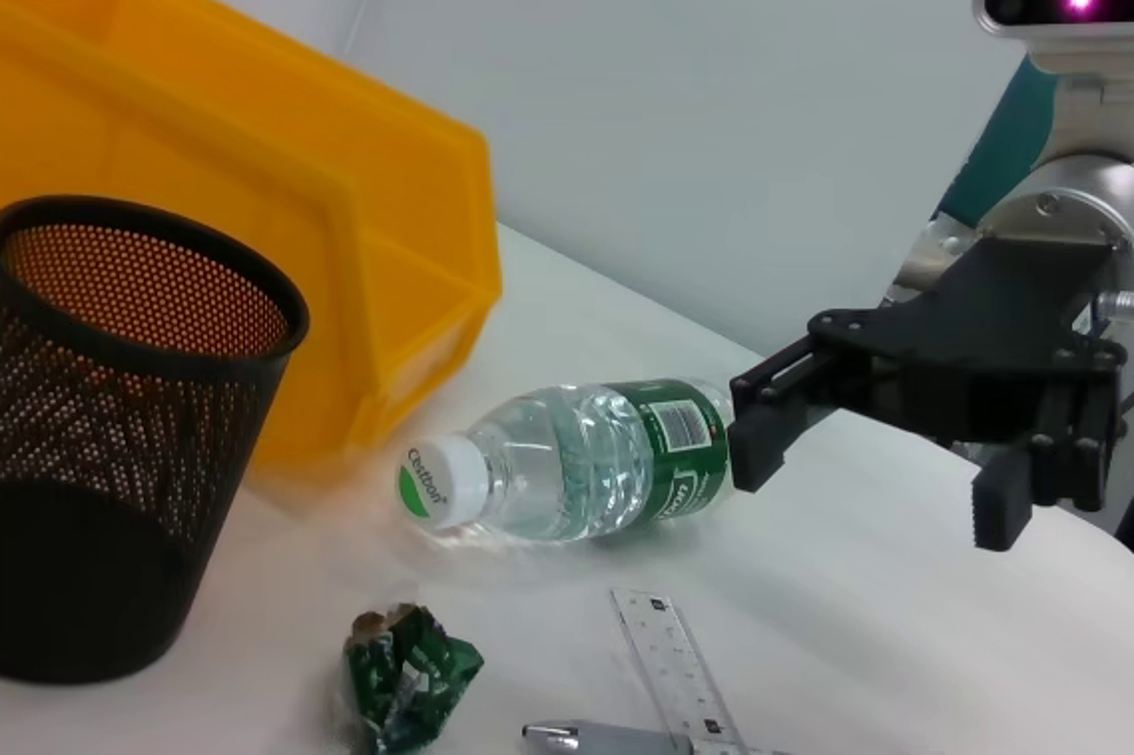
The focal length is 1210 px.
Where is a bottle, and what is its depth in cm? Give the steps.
Position in the image: (567, 461)
Edges: (558, 386), (569, 539)
Size in pixels = sqrt((569 - 558)^2 + (539 - 386)^2) = 153 px
Real size ≈ 6.0 cm
Distance from the camera = focal length * real size / size in pixels = 1210 * 6.0 / 153 = 47.5 cm
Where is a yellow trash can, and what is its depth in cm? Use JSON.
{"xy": [178, 178], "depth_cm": 40.7}
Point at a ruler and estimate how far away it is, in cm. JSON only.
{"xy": [676, 668], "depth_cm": 43.5}
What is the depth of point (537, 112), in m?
0.823
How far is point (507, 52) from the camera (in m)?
0.818
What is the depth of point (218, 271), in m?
0.349
